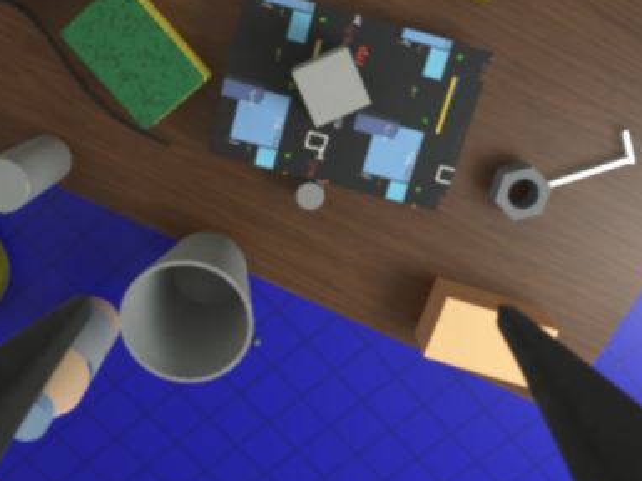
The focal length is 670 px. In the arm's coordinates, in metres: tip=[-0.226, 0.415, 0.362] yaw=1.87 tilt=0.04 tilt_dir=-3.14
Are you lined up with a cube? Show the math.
Cube: pixel (330, 86)
Where the gripper would land: (304, 108)
Gap right in the picture ≈ 0.017 m
Gap up in the picture ≈ 0.021 m
Picture right, in the arm's axes = (cos(yaw), sin(yaw)) = (cos(1.87), sin(1.87)) = (-0.295, 0.956)
Picture up, in the arm's axes = (-sin(yaw), cos(yaw)) = (-0.956, -0.295)
Move = gap right × picture right + gap up × picture up = 0.017 × (-0.295, 0.956) + 0.021 × (-0.956, -0.295) = (-0.025, 0.010) m
Target = tip + move = (-0.226, 0.415) + (-0.025, 0.010) = (-0.251, 0.425) m
Length of the move = √((-0.025)² + 0.010²) = 0.027 m
Lined up (within 0.02 m)? 0.027 ≥ 0.02, so no
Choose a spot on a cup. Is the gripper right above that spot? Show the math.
Cup: pixel (191, 311)
Where the gripper would land: (304, 108)
Gap right in the picture ≈ -0.089 m
Gap up in the picture ≈ -0.168 m
Picture right, in the arm's axes = (cos(yaw), sin(yaw)) = (cos(1.87), sin(1.87)) = (-0.295, 0.956)
Picture up, in the arm's axes = (-sin(yaw), cos(yaw)) = (-0.956, -0.295)
Move = gap right × picture right + gap up × picture up = -0.089 × (-0.295, 0.956) + (-0.168) × (-0.956, -0.295) = (0.187, -0.036) m
Target = tip + move = (-0.226, 0.415) + (0.187, -0.036) = (-0.039, 0.379) m
Length of the move = √(0.187² + (-0.036)²) = 0.190 m
Lined up (within 0.02 m)? 0.190 ≥ 0.02, so no
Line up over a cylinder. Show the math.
Cylinder: pixel (20, 174)
Where the gripper would land: (304, 108)
Gap right in the picture ≈ -0.188 m
Gap up in the picture ≈ -0.040 m
Picture right, in the arm's axes = (cos(yaw), sin(yaw)) = (cos(1.87), sin(1.87)) = (-0.295, 0.956)
Picture up, in the arm's axes = (-sin(yaw), cos(yaw)) = (-0.956, -0.295)
Move = gap right × picture right + gap up × picture up = -0.188 × (-0.295, 0.956) + (-0.040) × (-0.956, -0.295) = (0.094, -0.168) m
Target = tip + move = (-0.226, 0.415) + (0.094, -0.168) = (-0.132, 0.247) m
Length of the move = √(0.094² + (-0.168)²) = 0.193 m
Lined up before the move (within 0.02 m)? 0.193 ≥ 0.02, so no
